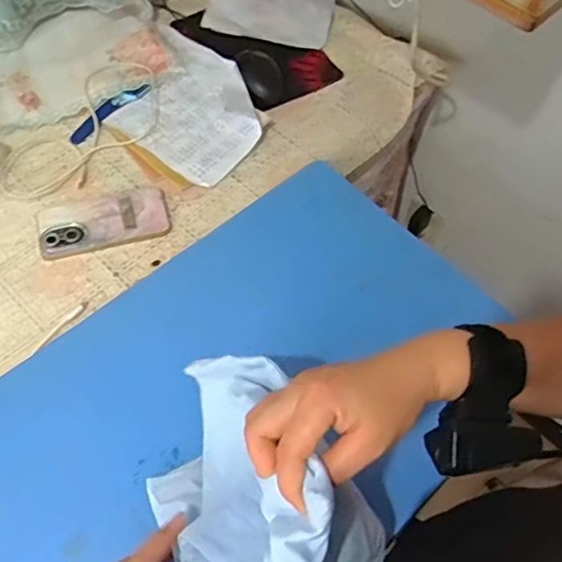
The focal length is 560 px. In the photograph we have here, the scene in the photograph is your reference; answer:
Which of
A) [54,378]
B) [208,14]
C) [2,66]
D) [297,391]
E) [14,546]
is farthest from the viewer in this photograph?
[208,14]

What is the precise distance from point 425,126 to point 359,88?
0.201 metres

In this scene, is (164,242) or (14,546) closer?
(14,546)

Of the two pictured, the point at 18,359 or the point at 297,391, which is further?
the point at 18,359

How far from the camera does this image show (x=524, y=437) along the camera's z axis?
0.364 metres

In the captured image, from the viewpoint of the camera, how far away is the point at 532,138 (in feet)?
3.118

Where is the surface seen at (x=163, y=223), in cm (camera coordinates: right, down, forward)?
(-15.6, -7.6, 74.7)

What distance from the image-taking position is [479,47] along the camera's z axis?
865 mm

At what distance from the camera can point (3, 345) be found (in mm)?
658

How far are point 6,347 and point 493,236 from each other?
874mm

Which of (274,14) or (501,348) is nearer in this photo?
(501,348)

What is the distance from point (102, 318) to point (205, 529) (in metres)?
0.321

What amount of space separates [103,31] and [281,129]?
0.327 metres

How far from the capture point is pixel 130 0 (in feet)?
2.918

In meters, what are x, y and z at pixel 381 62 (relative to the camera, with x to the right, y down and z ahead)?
(0.164, -0.358, 0.919)

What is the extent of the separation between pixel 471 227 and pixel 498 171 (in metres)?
0.148

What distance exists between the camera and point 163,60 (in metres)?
0.877

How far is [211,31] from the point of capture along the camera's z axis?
95.0cm

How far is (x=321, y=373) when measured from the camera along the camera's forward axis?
341 millimetres

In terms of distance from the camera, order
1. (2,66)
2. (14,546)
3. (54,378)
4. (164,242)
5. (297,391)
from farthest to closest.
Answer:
(2,66), (164,242), (54,378), (14,546), (297,391)

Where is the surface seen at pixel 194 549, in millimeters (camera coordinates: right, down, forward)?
(-67, 210, 441)

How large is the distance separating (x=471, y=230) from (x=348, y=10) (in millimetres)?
478

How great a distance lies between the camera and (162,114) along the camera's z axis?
2.764ft
